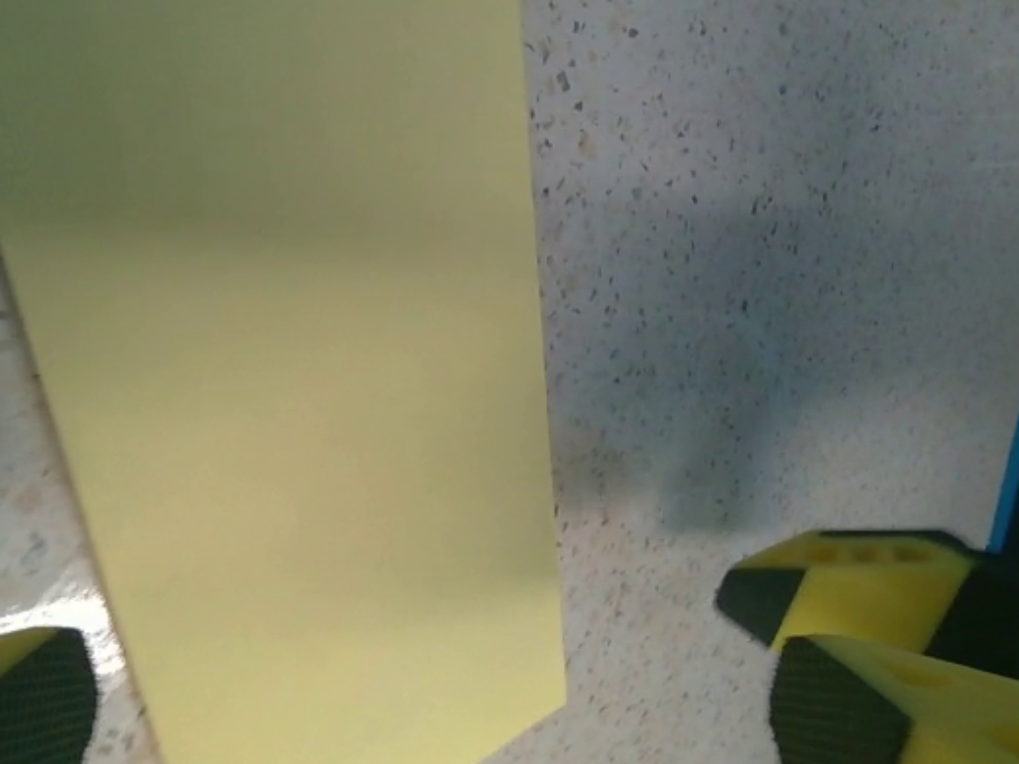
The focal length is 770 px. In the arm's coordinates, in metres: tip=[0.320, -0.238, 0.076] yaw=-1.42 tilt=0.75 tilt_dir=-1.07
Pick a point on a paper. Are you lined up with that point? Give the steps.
Paper: pixel (285, 371)
Going straight down, the gripper lands at: (205, 511)
Gap right in the picture ≈ 0.018 m
Gap up in the picture ≈ 0.025 m
Picture right, in the arm's axes = (cos(yaw), sin(yaw)) = (cos(-1.42), sin(-1.42)) = (0.150, -0.989)
Picture up, in the arm's axes = (-sin(yaw), cos(yaw)) = (0.989, 0.150)
Move = gap right × picture right + gap up × picture up = 0.018 × (0.150, -0.989) + 0.025 × (0.989, 0.150) = (0.027, -0.014) m
Target = tip + move = (0.320, -0.238) + (0.027, -0.014) = (0.347, -0.252) m
Length of the move = √(0.027² + (-0.014)²) = 0.030 m
Lined up (within 0.02 m)? 0.030 ≥ 0.02, so no
